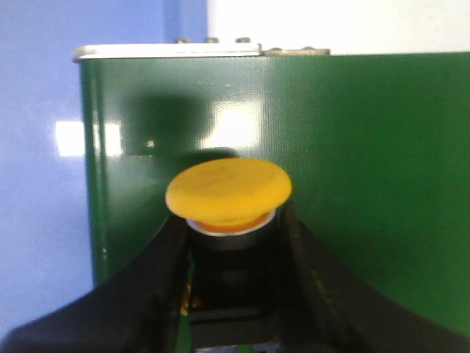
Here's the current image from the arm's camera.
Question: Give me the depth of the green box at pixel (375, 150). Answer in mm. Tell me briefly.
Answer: Somewhere near 173 millimetres.

